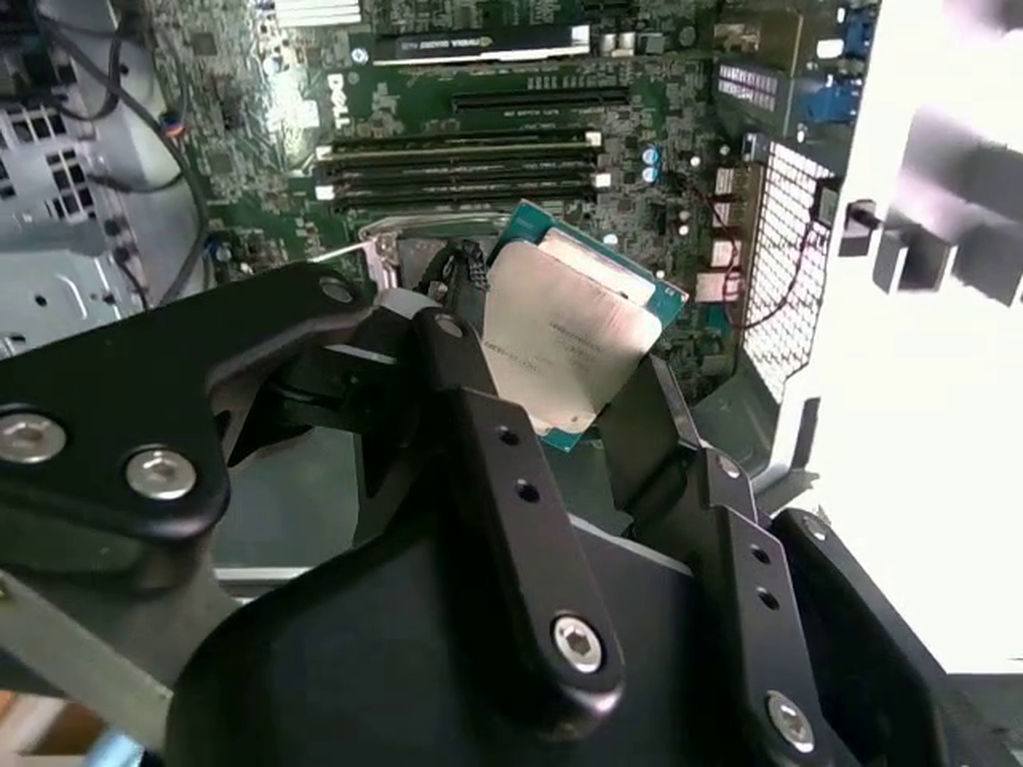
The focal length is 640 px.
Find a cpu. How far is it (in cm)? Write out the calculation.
Location: (568, 326)
Edges: (486, 290), (629, 375)
Size in pixels = sqrt((629 - 486)^2 + (375 - 290)^2) = 166 px
Real size: about 4.1 cm
Distance from the camera = focal length * real size / size in pixels = 640 * 4.1 / 166 = 15.8 cm
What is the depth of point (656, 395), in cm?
14.5
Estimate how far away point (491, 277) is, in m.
0.143
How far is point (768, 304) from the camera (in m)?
0.308
